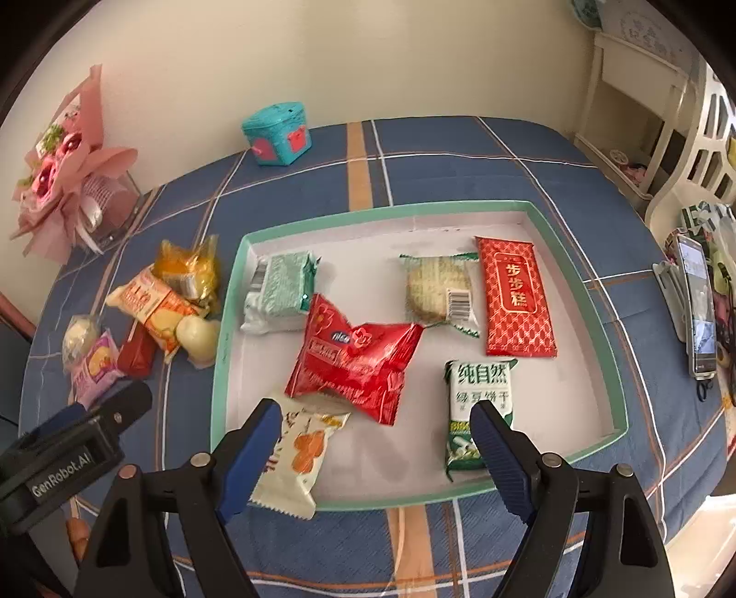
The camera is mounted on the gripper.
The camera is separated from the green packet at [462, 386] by 162 mm.
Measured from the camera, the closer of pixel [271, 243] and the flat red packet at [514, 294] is the flat red packet at [514, 294].
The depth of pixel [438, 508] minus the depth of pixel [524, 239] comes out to -94 mm.
